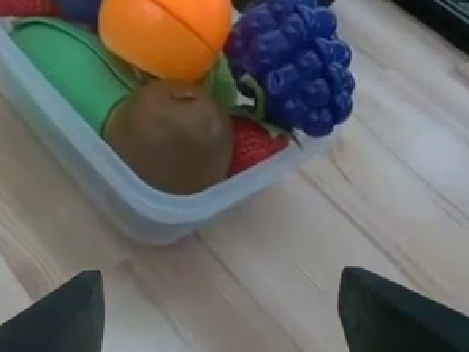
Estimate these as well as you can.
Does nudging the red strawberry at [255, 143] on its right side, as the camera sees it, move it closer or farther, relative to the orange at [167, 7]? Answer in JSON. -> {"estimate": "closer"}
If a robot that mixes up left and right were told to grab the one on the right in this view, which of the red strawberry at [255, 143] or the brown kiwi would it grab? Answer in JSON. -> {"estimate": "the brown kiwi"}
